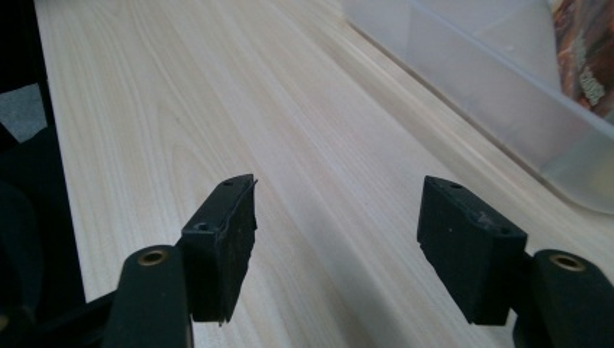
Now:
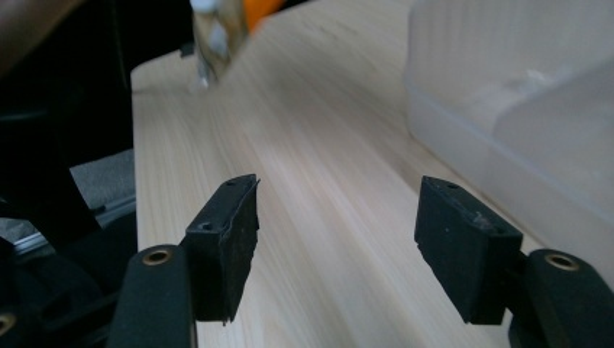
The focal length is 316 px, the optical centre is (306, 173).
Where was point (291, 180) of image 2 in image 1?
[223, 69]
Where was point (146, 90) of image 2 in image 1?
out of view
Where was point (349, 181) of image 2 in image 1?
[282, 67]
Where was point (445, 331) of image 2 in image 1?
[365, 187]
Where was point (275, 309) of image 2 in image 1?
[208, 185]
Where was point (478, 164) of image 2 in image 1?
[403, 35]
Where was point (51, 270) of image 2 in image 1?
out of view
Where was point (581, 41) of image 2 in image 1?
out of view
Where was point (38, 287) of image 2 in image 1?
out of view
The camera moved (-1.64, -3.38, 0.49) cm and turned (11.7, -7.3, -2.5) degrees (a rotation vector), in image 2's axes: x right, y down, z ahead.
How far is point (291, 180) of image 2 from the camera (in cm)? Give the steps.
In image 1: (223, 69)
Lens distortion: small
Corrected for the turn = (223, 69) rotated by (-11.7, 7.3, 2.5) degrees = (271, 136)
Disparity in y = 136 − 180 = -44 px
Pixels from centre = 136 − 173 = -37 px
Depth = (focal length × move down − pixels from centre × move ahead) / disparity = (316 × (-3.38) − (-37) × 0.49) / (-44) = (-1068.08 − (-18.13)) / (-44) = -1049.95 / (-44) = 23.9 cm
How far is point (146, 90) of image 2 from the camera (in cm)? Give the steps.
In image 1: out of view, so can't triangulate
Depth ≈ 39.0 cm
